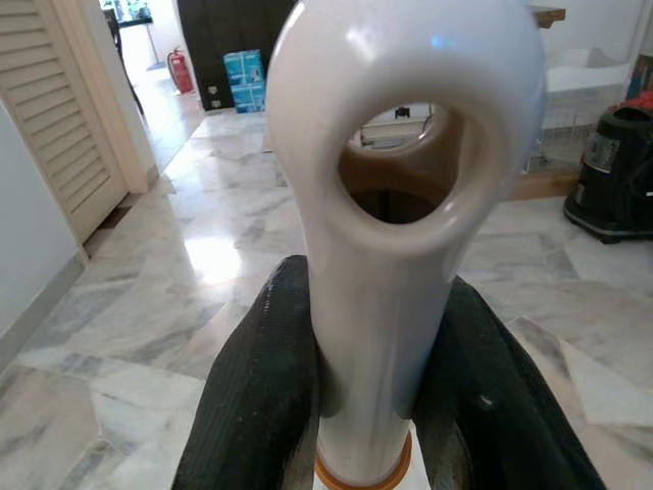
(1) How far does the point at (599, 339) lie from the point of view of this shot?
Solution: Approx. 1054 mm
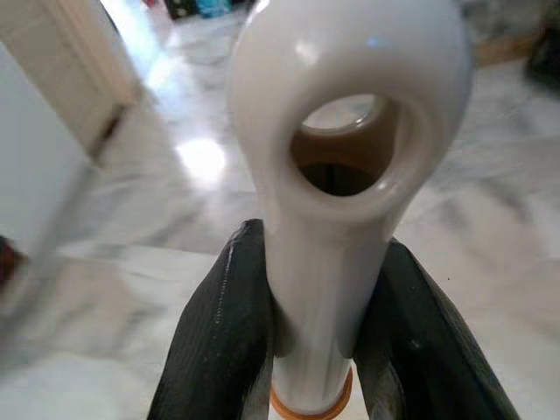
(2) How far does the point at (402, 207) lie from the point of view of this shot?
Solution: Approx. 62 mm
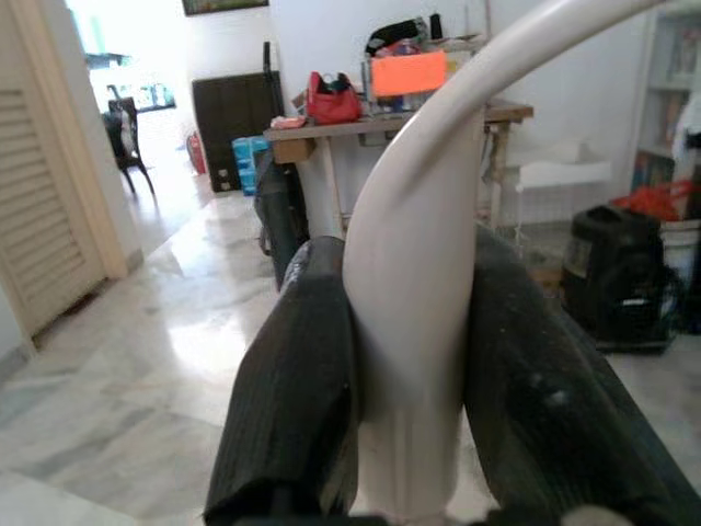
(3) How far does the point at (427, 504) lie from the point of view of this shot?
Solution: Approx. 89 mm
